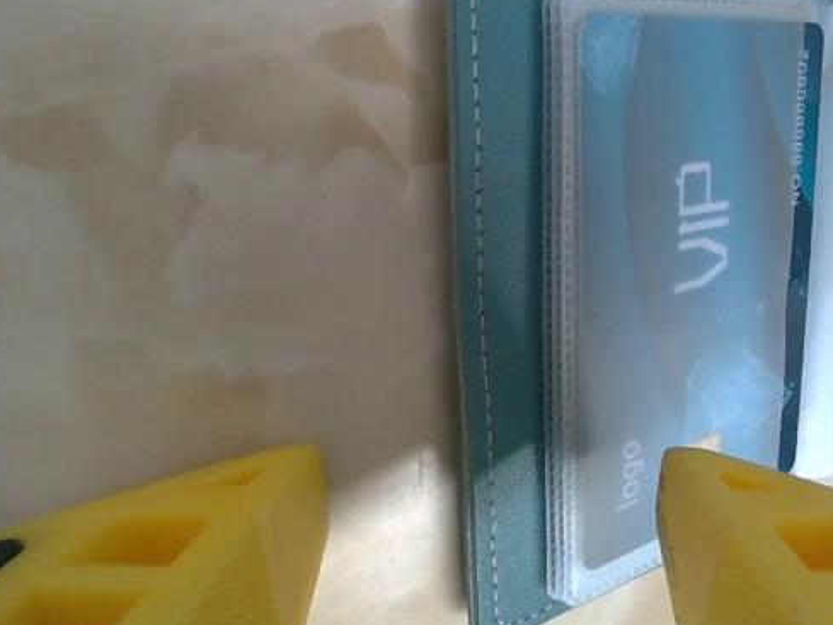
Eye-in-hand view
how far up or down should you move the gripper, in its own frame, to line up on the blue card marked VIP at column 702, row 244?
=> Up by 23 millimetres.
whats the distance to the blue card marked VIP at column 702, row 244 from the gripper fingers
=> ~49 millimetres.
